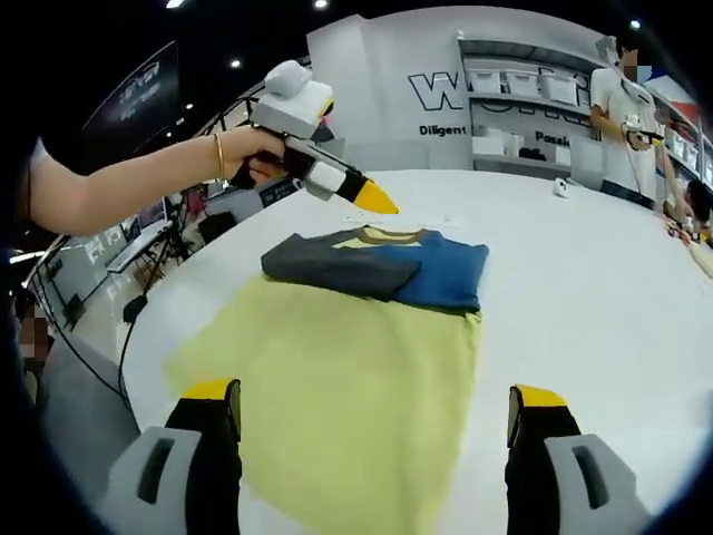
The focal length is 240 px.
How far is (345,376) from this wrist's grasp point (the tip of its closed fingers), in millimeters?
90

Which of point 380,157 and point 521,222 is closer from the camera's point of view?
point 521,222

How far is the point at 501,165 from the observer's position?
1803mm

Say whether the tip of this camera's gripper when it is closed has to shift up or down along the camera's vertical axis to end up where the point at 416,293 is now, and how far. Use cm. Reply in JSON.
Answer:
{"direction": "up", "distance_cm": 3.8}

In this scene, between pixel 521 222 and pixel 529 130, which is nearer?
pixel 521 222

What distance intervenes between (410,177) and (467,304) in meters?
0.723

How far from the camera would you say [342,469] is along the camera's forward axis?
131 mm

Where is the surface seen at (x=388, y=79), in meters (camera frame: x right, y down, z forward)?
(0.201, -2.208, 1.896)

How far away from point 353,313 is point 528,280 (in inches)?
9.27

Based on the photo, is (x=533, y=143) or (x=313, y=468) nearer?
(x=313, y=468)

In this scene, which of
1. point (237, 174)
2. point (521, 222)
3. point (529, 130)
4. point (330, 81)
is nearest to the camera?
point (237, 174)

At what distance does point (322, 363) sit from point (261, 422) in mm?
87

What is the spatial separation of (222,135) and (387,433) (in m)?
0.311

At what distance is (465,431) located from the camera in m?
0.142

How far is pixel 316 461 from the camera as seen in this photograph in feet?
0.452

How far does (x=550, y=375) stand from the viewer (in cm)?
15.6

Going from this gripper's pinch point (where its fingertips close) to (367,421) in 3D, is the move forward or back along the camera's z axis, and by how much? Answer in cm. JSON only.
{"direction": "forward", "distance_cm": 3.6}

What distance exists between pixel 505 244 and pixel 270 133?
37.2 centimetres

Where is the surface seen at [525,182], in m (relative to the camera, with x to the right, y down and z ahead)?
(0.564, -0.353, 0.665)

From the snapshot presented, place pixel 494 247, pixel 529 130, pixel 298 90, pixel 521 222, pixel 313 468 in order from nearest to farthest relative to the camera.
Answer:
pixel 313 468 < pixel 298 90 < pixel 494 247 < pixel 521 222 < pixel 529 130

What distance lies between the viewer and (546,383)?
150 millimetres

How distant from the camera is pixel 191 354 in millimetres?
246

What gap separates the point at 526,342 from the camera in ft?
0.633

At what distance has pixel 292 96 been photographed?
159 millimetres

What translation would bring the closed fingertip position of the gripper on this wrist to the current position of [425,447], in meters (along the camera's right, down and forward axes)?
(0.029, 0.069, 0.010)

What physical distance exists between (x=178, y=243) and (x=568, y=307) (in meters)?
1.179

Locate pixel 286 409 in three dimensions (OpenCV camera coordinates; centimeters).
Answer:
(-7.5, 11.8, 17.9)
